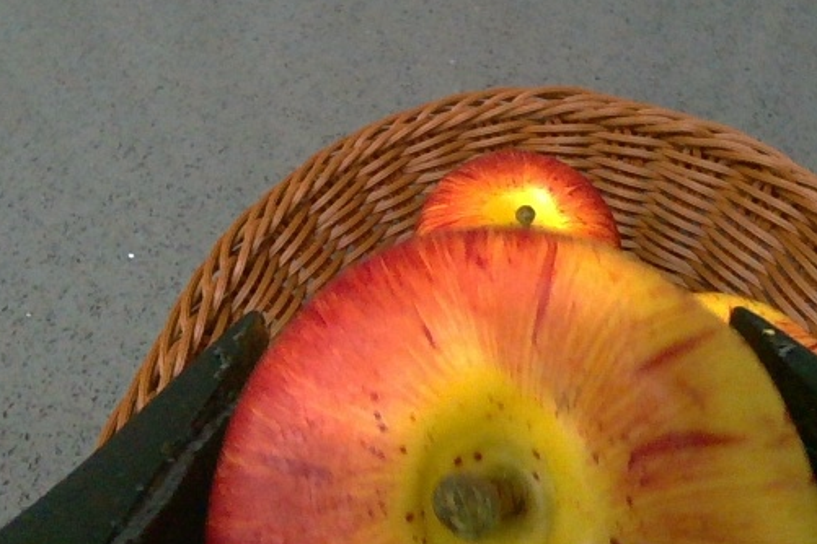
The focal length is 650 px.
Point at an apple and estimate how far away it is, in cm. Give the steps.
Position in the image: (507, 396)
Opposite edges: (242, 396), (778, 396)
Apparent size = 778 - 242 = 536 px
True size: about 5.7 cm
Distance = focal length * true size / apparent size = 650 * 5.7 / 536 = 6.9 cm
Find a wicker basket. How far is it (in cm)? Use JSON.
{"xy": [716, 209], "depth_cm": 24.4}
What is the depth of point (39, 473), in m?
0.237
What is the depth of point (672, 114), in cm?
25.3
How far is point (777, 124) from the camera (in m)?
0.338
